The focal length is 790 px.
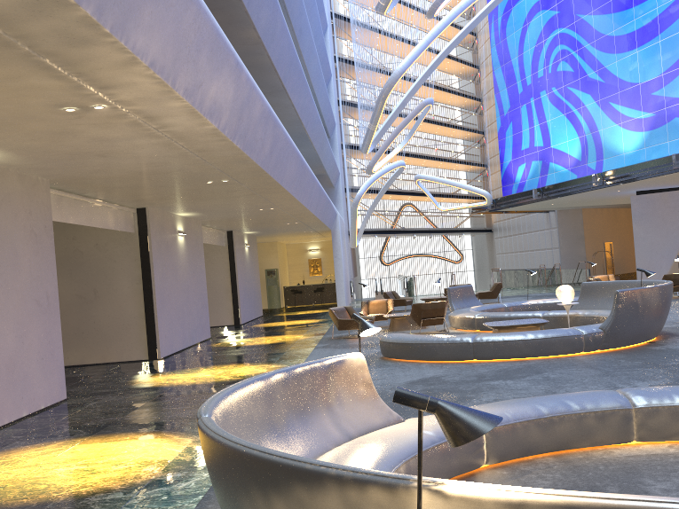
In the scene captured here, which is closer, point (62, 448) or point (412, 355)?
point (62, 448)

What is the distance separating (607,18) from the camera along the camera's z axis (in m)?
32.8

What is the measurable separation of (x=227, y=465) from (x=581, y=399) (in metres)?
4.12

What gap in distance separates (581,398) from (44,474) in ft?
16.0

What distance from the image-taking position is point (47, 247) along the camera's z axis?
1208cm

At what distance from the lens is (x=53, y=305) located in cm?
1212

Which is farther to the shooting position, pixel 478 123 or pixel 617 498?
pixel 478 123

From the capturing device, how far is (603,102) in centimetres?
3344

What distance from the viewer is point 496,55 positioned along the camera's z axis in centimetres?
4265

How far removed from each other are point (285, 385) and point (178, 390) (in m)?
7.21

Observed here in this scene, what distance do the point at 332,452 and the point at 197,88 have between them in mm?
4281

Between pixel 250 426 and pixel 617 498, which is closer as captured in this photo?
pixel 617 498

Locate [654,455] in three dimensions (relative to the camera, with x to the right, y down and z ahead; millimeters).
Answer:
(2483, 1584, 6130)

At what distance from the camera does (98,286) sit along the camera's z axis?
17.8m

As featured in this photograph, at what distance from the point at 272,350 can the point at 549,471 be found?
12113mm

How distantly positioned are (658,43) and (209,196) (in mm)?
20948

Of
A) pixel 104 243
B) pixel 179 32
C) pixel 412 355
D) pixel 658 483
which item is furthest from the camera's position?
pixel 104 243

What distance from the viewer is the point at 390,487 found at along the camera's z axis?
2.46m

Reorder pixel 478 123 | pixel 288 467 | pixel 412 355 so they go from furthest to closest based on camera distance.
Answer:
pixel 478 123
pixel 412 355
pixel 288 467

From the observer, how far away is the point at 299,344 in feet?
61.1

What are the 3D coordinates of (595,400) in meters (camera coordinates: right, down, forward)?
(2.13, 1.22, 6.50)

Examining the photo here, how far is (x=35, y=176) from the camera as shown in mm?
11896

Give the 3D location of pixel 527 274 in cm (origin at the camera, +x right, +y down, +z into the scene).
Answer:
(1290, 137, 5367)
